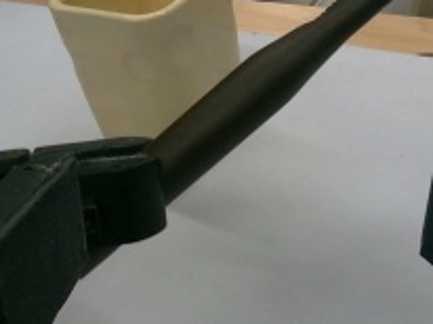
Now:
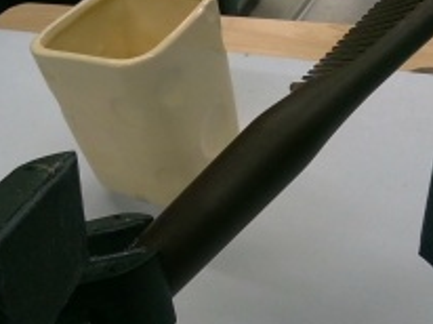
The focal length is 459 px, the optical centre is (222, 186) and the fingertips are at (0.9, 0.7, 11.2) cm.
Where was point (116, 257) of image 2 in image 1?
[122, 159]
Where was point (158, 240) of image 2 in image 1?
[157, 151]
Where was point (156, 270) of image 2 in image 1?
[154, 175]
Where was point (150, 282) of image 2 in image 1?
[148, 184]
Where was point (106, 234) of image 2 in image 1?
[112, 149]
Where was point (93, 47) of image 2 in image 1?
[108, 9]
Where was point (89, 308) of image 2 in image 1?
[95, 196]
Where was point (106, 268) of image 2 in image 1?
[112, 165]
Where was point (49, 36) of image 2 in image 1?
out of view
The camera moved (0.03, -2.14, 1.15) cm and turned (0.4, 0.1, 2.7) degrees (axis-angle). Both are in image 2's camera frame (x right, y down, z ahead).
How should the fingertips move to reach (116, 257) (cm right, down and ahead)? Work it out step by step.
Same point in image 1: (122, 159)
Lens distortion: small
Corrected for the turn = (122, 159) rotated by (-0.4, -0.1, -2.7) degrees = (120, 167)
Shift in y = 167 - 257 = -90 px
Pixels from centre = 167 - 186 = -19 px
Depth = (focal length · move down - pixels from centre · move ahead) / shift = (459 · (-2.14) - (-19) · 1.15) / (-90) = (-982.26 - (-21.85)) / (-90) = -960.41 / (-90) = 10.7 cm
Right of the camera = (x - centre x) · depth / focal length = (116 - 222) · 10.7 / 459 = -2.5 cm
Down from the camera = (y - centre y) · depth / focal length = (257 - 186) · 10.7 / 459 = 1.7 cm
From the fingertips = (right, down, depth) - fingertips = (-2.5, 1.7, 10.7) - (0.9, 0.7, 11.2) = (-3.4, 1.0, -0.5) cm
Between the fingers? maybe
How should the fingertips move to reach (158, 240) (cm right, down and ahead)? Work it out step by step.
Same point in image 1: (157, 151)
Lens distortion: small
Corrected for the turn = (157, 151) rotated by (-0.4, -0.1, -2.7) degrees = (155, 157)
Shift in y = 157 - 240 = -83 px
Pixels from centre = 157 - 186 = -29 px
Depth = (focal length · move down - pixels from centre · move ahead) / shift = (459 · (-2.14) - (-29) · 1.15) / (-83) = (-982.26 - (-33.35)) / (-83) = -948.91 / (-83) = 11.4 cm
Right of the camera = (x - centre x) · depth / focal length = (158 - 222) · 11.4 / 459 = -1.6 cm
Down from the camera = (y - centre y) · depth / focal length = (240 - 186) · 11.4 / 459 = 1.3 cm
From the fingertips = (right, down, depth) - fingertips = (-1.6, 1.3, 11.4) - (0.9, 0.7, 11.2) = (-2.5, 0.6, 0.2) cm
Between the fingers? maybe
